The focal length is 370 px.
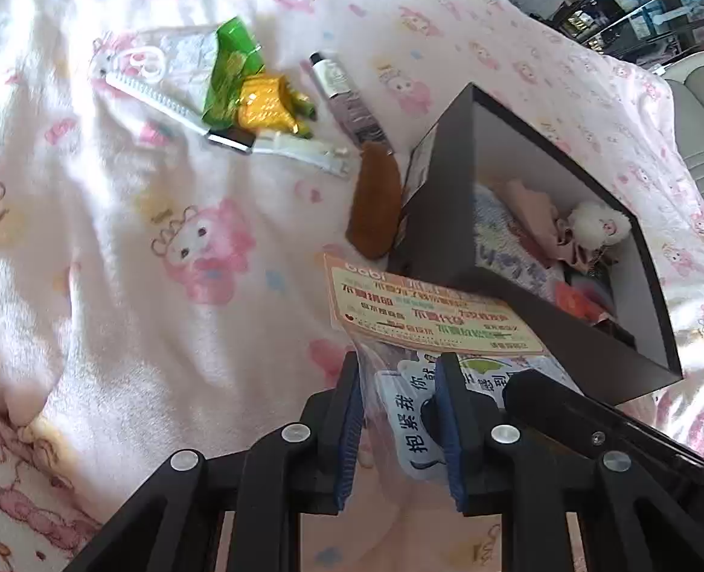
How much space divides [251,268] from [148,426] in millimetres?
118

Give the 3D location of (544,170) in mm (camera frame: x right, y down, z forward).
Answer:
(213, -130, 361)

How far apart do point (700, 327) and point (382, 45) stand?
26.78 inches

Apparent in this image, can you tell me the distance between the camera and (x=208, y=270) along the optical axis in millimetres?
219

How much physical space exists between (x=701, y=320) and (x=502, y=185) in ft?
1.578

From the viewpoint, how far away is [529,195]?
351 mm

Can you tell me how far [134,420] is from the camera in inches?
5.95

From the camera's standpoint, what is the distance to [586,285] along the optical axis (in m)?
0.354

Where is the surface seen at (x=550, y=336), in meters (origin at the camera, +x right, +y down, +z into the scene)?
(0.130, 0.035, 0.220)

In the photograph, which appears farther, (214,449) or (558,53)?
(558,53)

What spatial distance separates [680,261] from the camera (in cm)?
49.5

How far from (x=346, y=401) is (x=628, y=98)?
137.5cm

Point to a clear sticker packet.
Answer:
(411,414)

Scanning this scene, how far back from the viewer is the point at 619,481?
0.053 metres

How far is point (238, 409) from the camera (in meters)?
0.180

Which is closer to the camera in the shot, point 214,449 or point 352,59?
point 214,449

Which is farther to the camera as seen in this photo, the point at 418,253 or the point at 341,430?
the point at 418,253

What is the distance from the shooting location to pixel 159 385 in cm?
16.7
